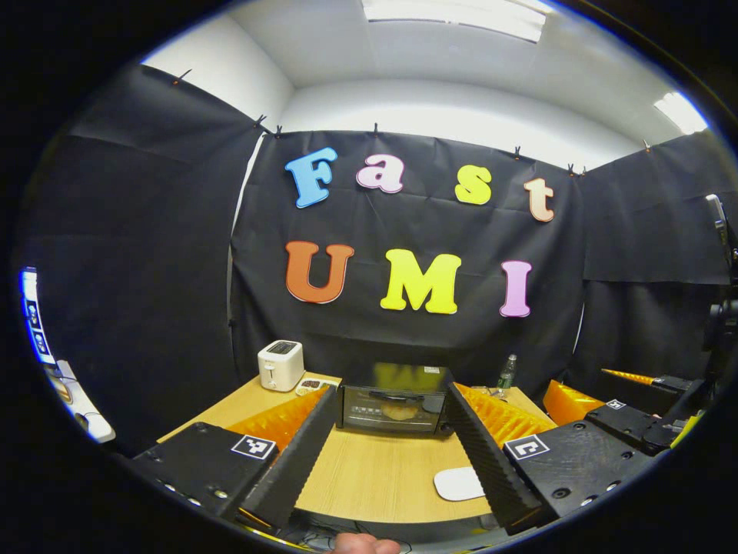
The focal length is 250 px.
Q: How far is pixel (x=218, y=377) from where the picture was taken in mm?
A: 840 mm
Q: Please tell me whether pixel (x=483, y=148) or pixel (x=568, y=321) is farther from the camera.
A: pixel (x=483, y=148)
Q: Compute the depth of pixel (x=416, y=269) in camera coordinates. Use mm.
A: 993 mm
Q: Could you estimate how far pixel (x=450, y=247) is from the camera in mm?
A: 984 mm
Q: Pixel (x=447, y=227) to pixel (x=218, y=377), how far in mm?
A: 1244 mm
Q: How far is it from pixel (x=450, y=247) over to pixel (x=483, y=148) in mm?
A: 632 mm
